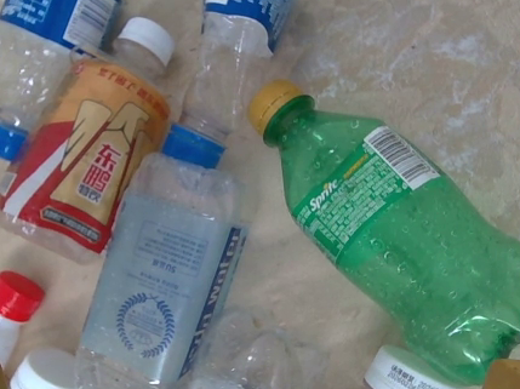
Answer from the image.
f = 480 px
> To put a marker next to the orange bottle seen at (x=91, y=152) on the side farthest from the green bottle seen at (x=412, y=249), should it go on the right or left of the orange bottle seen at (x=91, y=152) in the photo?
left
> Suppose two grippers wait at opposite side edges of the image. Which one, right or left, has the longer reach to the orange bottle seen at (x=91, y=152)?
right
